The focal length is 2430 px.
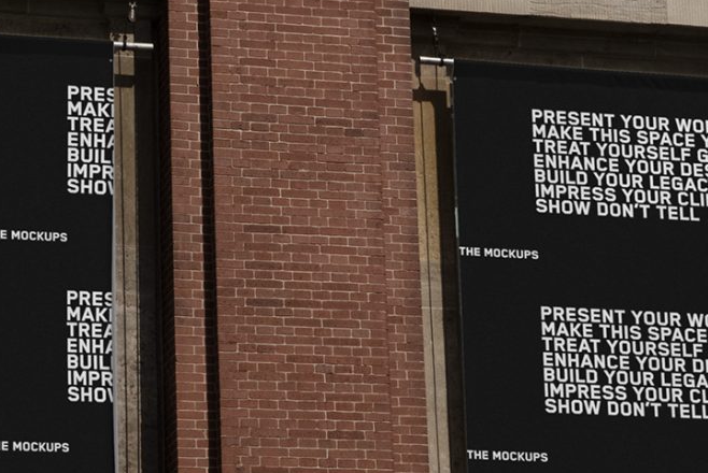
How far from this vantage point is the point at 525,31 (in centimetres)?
2138

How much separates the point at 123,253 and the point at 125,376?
1.04m

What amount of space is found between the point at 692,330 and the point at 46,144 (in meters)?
5.69

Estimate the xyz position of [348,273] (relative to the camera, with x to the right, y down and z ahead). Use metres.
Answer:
(-0.05, 0.30, 19.73)

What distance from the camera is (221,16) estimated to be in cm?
2010

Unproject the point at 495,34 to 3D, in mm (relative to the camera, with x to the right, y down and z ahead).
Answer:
(1230, -1755, 21302)

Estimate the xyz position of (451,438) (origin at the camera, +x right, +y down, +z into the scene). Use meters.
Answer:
(0.81, 1.67, 20.09)

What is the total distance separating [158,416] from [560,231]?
3832 mm

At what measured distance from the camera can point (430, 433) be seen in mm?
20028

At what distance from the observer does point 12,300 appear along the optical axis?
19.2 m

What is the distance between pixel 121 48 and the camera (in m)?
20.3

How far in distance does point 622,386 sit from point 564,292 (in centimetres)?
92

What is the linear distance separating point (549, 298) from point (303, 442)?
103 inches

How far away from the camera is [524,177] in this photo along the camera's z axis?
2071 centimetres

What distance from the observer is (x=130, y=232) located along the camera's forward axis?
19.9 m

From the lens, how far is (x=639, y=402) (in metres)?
20.4

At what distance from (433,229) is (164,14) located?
289 cm

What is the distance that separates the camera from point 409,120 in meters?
20.5
